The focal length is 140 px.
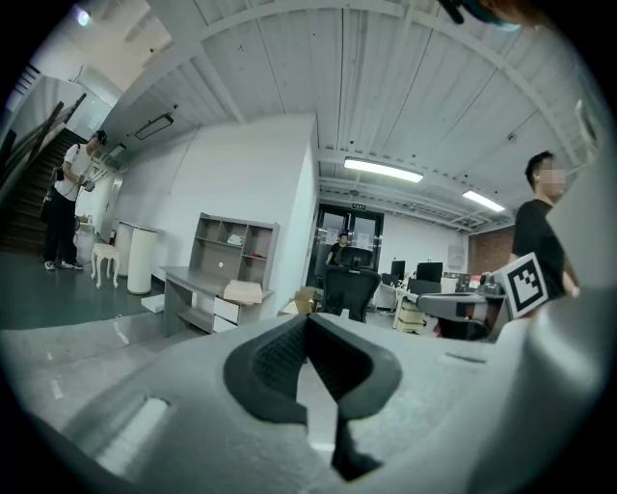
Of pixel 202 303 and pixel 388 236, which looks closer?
pixel 202 303

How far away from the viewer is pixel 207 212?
144.5 cm

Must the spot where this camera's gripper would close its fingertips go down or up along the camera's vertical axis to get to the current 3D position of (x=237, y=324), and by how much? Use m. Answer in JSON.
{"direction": "down", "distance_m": 0.491}

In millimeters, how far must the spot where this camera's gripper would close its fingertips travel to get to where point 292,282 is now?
1888

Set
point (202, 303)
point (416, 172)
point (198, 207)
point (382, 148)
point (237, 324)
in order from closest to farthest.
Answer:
point (237, 324) → point (202, 303) → point (198, 207) → point (416, 172) → point (382, 148)

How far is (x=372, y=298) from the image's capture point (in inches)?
140.32

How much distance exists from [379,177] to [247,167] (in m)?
2.46

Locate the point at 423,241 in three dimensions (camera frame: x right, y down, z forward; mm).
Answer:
(3386, -61, 3639)

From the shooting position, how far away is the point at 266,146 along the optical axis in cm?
148.3

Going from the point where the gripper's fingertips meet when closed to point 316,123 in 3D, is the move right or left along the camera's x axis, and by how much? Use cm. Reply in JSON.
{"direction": "right", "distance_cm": 10.1}

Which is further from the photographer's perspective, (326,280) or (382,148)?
(382,148)

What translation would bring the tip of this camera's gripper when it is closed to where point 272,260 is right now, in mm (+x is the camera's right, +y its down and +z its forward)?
(-334, 93, 1171)

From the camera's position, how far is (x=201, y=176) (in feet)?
5.02

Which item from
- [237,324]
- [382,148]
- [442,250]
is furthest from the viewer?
[442,250]

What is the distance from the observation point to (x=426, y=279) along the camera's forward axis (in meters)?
1.88

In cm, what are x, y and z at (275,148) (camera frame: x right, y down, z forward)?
(-38.1, -109.4, 146.7)

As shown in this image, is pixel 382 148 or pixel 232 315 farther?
pixel 382 148

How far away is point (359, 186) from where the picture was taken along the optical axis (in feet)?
9.59

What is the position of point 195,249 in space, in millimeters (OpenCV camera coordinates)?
(-1191, 59, 1304)

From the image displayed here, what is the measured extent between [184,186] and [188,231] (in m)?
0.68

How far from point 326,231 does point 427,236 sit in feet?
10.12

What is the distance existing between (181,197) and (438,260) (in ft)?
19.76

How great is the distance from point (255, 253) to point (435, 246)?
485.7 cm

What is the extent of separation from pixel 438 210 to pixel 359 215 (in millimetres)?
2304

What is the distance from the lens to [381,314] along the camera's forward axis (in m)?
3.15

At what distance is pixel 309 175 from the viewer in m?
1.90

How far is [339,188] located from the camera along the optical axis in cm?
343.4
